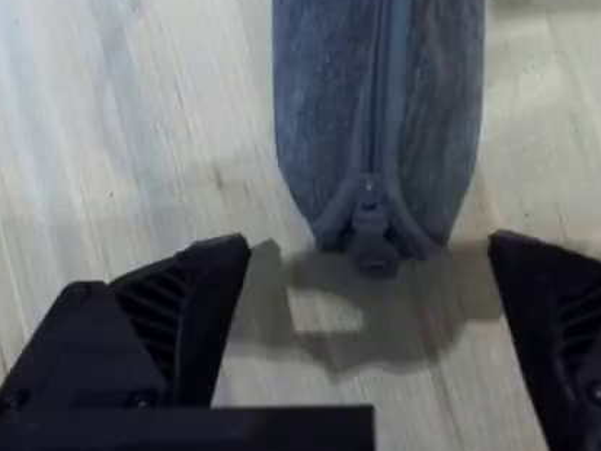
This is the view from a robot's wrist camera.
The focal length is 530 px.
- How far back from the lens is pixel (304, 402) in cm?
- 25.3cm
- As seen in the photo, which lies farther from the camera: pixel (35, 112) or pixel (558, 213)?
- pixel (35, 112)
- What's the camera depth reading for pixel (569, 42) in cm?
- 22.8cm
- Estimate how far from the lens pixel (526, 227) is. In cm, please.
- 23.4cm
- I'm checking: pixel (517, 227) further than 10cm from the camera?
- yes
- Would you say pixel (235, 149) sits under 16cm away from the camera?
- no
